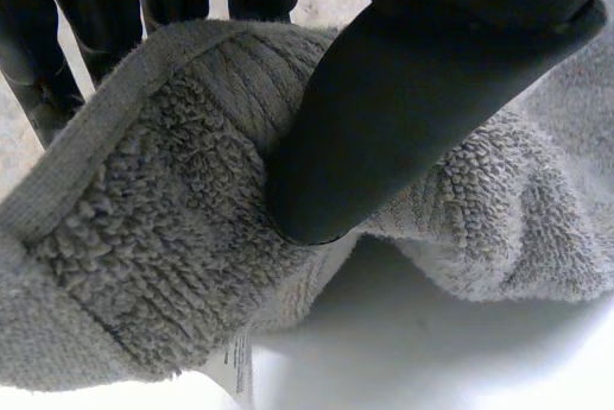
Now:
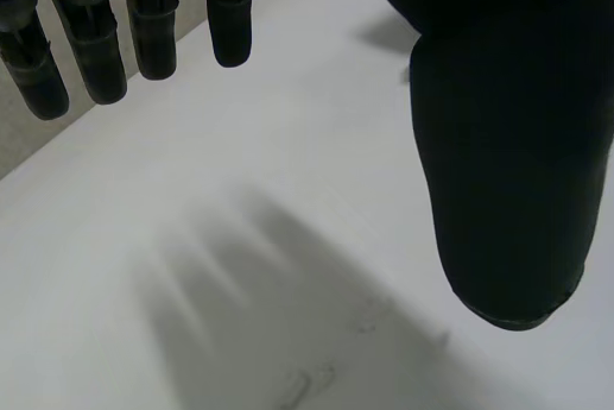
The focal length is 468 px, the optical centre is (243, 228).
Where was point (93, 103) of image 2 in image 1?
hidden
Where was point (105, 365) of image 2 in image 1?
out of view
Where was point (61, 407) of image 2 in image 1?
out of view
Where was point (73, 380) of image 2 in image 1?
out of view
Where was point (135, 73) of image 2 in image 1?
hidden
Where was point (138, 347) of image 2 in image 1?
out of view
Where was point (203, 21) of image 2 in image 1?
hidden
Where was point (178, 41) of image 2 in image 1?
hidden
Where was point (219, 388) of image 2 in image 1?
out of view
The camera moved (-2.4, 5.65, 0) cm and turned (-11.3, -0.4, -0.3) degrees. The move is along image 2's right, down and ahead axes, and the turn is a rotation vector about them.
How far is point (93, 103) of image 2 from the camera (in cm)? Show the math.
Match in image 1: hidden, so can't triangulate
Depth by eye ~ 64.1 cm
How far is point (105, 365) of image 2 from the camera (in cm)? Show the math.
Match in image 1: out of view, so can't triangulate
Depth by eye ~ 25.5 cm
